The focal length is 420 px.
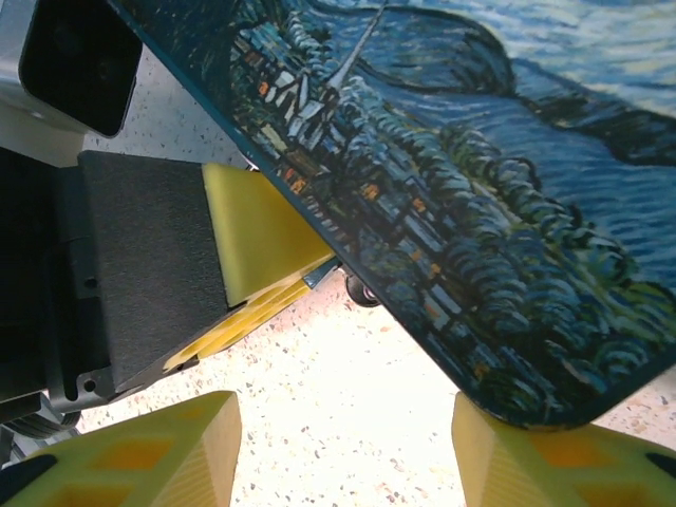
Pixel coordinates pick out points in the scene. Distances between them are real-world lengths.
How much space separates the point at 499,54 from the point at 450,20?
0.034ft

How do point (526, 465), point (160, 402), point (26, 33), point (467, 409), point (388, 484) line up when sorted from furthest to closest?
point (160, 402) → point (388, 484) → point (26, 33) → point (467, 409) → point (526, 465)

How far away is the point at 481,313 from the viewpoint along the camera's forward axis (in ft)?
0.24

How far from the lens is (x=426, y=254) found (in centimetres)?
7.5

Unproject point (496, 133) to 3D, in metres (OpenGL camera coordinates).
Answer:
(0.026, 0.020, -0.067)

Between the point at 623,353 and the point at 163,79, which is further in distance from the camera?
the point at 163,79

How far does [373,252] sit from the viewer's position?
0.260ft

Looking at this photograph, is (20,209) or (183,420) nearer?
(183,420)

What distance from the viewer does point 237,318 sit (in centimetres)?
10.6

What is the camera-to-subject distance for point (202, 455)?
2.81 inches

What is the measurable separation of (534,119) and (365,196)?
0.101 ft

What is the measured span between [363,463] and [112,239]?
0.429ft

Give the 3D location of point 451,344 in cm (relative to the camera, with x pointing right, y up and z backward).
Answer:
(2.0, -1.6, -7.5)

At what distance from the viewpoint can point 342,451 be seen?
0.571ft

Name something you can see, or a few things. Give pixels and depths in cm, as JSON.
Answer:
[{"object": "box", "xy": [476, 210], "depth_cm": 6.8}]

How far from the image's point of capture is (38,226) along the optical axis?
0.11 m

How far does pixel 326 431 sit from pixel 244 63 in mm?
147

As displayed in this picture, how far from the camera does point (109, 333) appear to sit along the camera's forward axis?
0.317 feet
